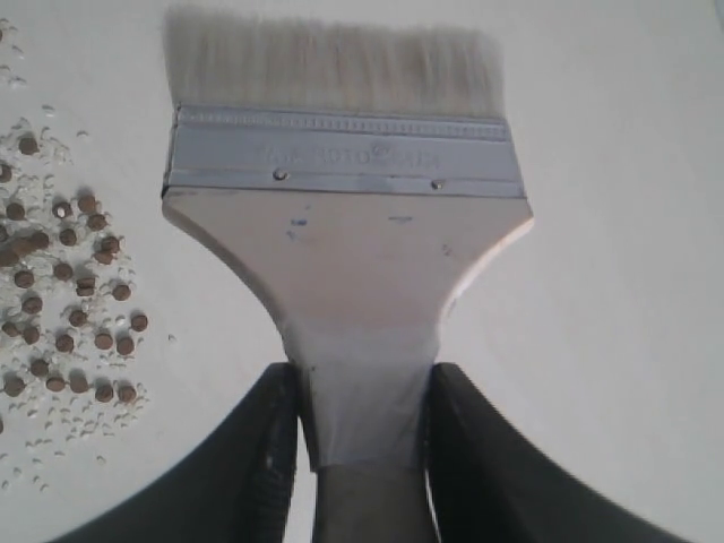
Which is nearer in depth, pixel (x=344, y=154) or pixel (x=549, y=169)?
Pixel (x=344, y=154)
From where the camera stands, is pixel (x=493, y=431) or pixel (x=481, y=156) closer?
Pixel (x=493, y=431)
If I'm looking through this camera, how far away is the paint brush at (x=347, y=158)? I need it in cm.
~12.8 cm
